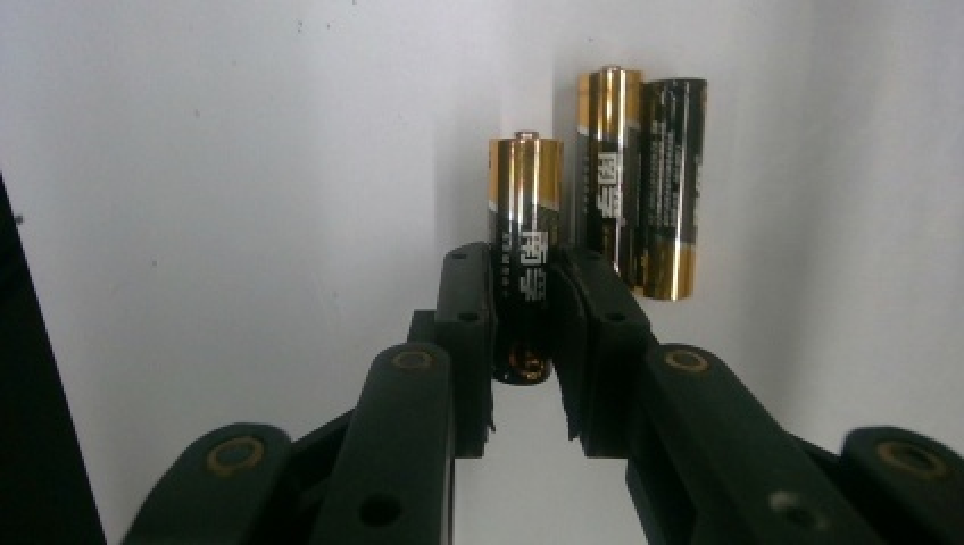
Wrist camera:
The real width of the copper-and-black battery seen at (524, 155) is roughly one centimetre.
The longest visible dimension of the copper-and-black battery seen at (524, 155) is five centimetres.
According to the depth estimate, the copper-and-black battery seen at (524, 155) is eight centimetres from the camera.
